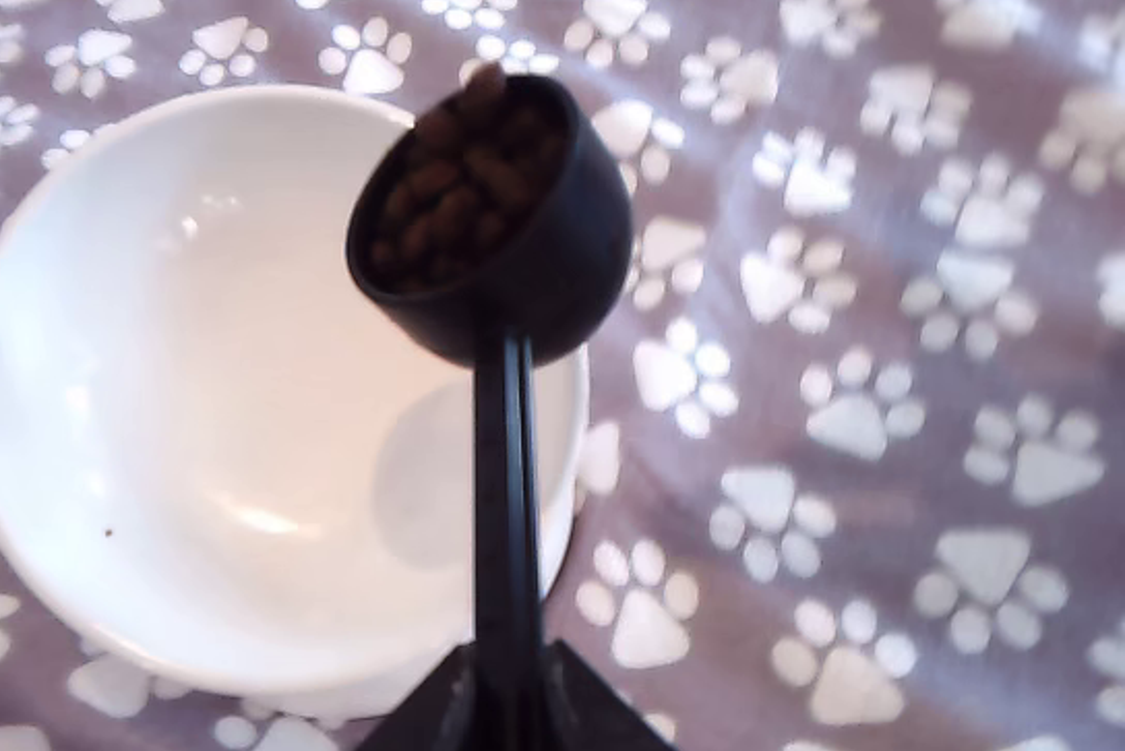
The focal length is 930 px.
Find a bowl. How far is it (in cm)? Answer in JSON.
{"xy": [218, 458], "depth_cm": 22.4}
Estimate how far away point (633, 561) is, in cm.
24.6
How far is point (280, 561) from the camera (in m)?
0.21
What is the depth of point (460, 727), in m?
0.11
